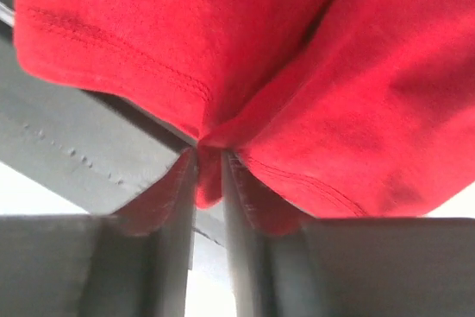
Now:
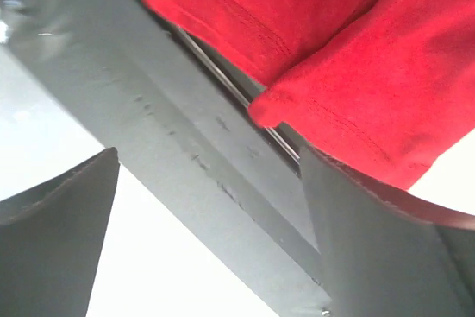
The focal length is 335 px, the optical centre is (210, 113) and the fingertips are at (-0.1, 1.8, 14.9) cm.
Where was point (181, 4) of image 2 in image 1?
[66, 64]
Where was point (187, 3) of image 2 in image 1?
[74, 60]
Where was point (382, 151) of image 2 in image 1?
[355, 205]
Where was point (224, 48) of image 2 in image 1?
[139, 102]
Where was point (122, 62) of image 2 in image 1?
[38, 118]
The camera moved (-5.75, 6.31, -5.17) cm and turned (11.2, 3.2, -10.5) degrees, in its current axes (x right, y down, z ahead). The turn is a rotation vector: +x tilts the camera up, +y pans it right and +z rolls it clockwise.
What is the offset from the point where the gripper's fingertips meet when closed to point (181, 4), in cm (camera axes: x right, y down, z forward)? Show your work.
In image 1: (66, 64)
Lens distortion: small
Corrected for the turn = (66, 64) rotated by (-11.2, -3.2, 10.5) degrees = (52, 102)
Shift in x = 52 - 181 = -129 px
Pixels from centre = 52 - 210 = -158 px
Depth = (focal length * move right - pixels from centre * move ahead) / shift = (335 * (-5.75) - (-158) * (-5.17)) / (-129) = (-1926.25 - 816.86) / (-129) = -2743.11 / (-129) = 21.3 cm
Right of the camera = (x - centre x) * depth / focal length = (181 - 210) * 21.3 / 335 = -1.8 cm
Down from the camera = (y - centre y) * depth / focal length = (4 - 113) * 21.3 / 335 = -6.9 cm
From the fingertips = (right, down, depth) - fingertips = (-1.8, -6.9, 21.3) - (-0.1, 1.8, 14.9) = (-1.7, -8.7, 6.4) cm
Between the fingers? no
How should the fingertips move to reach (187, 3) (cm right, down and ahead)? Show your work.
In image 1: (74, 60)
Lens distortion: small
Corrected for the turn = (74, 60) rotated by (-11.2, -3.2, 10.5) degrees = (61, 99)
Shift in x = 61 - 187 = -126 px
Pixels from centre = 61 - 210 = -149 px
Depth = (focal length * move right - pixels from centre * move ahead) / shift = (335 * (-5.75) - (-149) * (-5.17)) / (-126) = (-1926.25 - 770.33) / (-126) = -2696.58 / (-126) = 21.4 cm
Right of the camera = (x - centre x) * depth / focal length = (187 - 210) * 21.4 / 335 = -1.5 cm
Down from the camera = (y - centre y) * depth / focal length = (3 - 113) * 21.4 / 335 = -7.0 cm
From the fingertips = (right, down, depth) - fingertips = (-1.5, -7.0, 21.4) - (-0.1, 1.8, 14.9) = (-1.4, -8.8, 6.5) cm
Between the fingers? no
